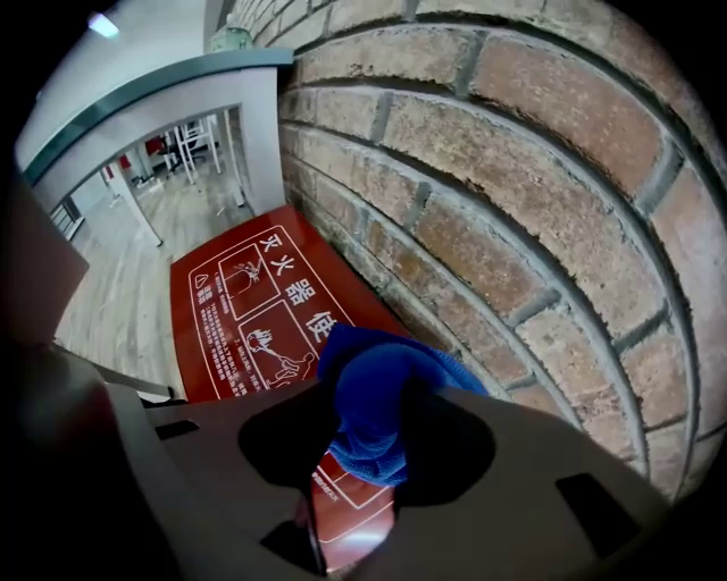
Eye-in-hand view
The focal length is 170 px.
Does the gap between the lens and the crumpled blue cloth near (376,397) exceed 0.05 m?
yes
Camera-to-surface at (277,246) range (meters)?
0.175 m
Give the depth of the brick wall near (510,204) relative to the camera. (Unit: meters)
0.081 m
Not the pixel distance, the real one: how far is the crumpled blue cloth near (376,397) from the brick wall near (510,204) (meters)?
0.139 m
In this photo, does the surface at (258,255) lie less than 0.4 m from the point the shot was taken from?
yes
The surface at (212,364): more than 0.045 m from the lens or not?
yes
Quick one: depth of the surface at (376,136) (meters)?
0.123 m
